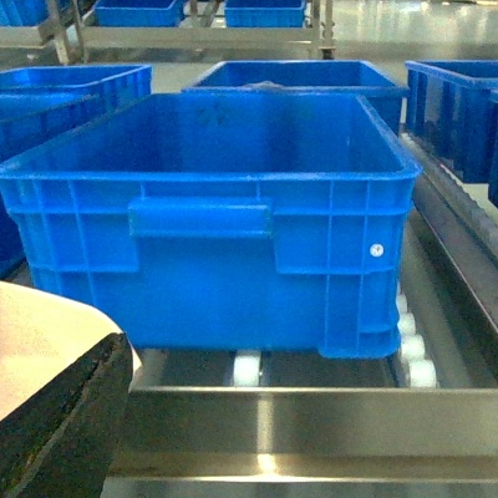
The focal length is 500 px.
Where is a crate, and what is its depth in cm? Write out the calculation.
Pixel: (218, 225)
Edge pixels: (13, 216), (402, 227)
Apparent size = sqrt((402 - 13)^2 + (227 - 216)^2) = 389 px
Actual size: about 29.8 cm
Distance from the camera = focal length * actual size / apparent size = 500 * 29.8 / 389 = 38.3 cm
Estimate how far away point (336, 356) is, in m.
0.417
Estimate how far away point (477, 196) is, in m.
0.898
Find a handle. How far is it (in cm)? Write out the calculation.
Pixel: (155, 217)
Edge pixels: (130, 217), (272, 217)
Apparent size = 272 - 130 = 142 px
Actual size: about 10.2 cm
Distance from the camera = focal length * actual size / apparent size = 500 * 10.2 / 142 = 35.9 cm
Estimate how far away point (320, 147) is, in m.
0.775
